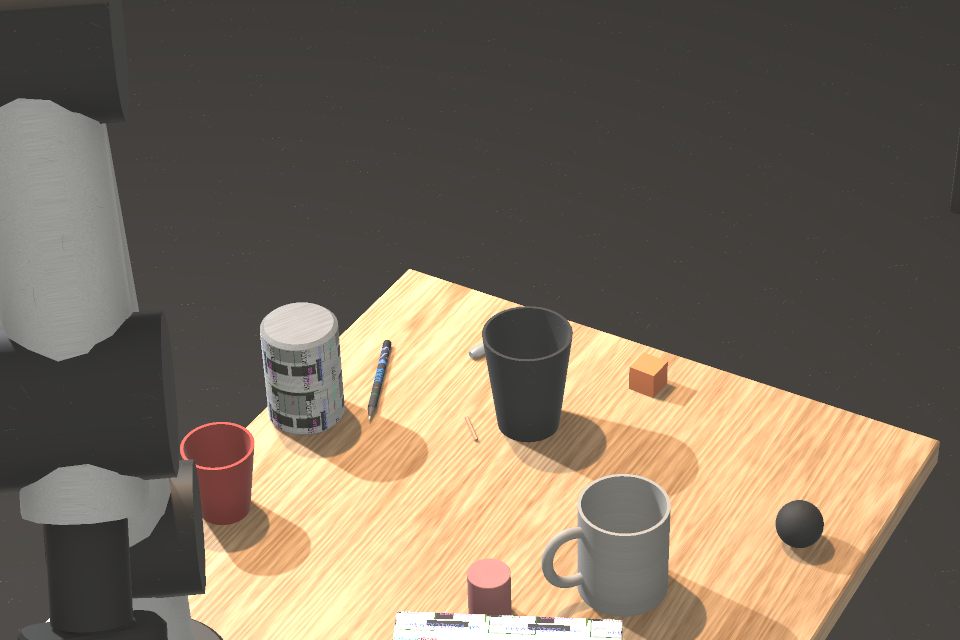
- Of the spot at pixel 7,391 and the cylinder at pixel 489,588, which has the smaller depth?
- The spot at pixel 7,391
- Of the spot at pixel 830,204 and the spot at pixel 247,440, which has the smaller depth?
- The spot at pixel 247,440
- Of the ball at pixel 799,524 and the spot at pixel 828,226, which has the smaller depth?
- The ball at pixel 799,524
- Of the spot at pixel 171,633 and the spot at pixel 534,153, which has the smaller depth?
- The spot at pixel 171,633
